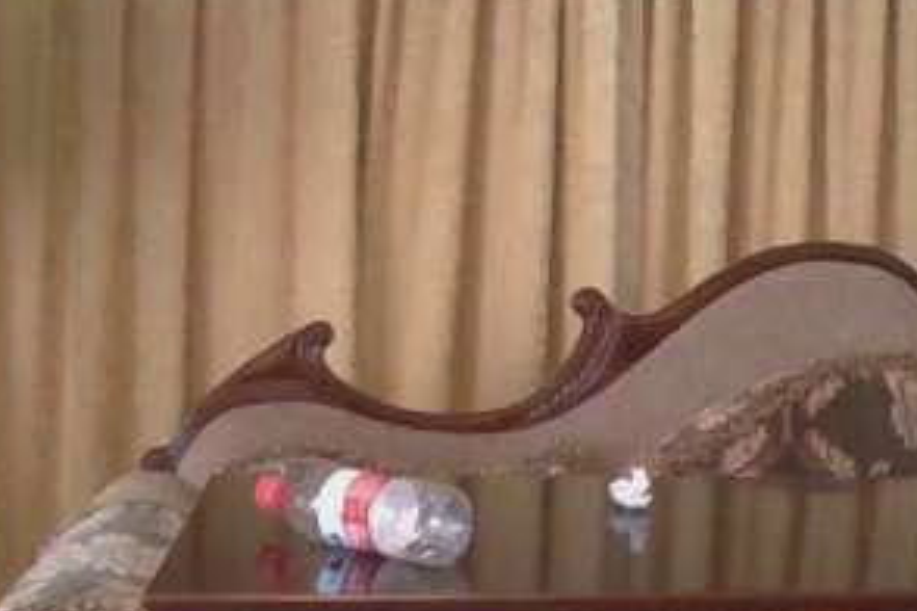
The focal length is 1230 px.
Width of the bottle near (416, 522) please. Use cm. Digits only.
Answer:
6.6
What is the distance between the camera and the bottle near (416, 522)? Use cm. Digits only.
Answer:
97.1
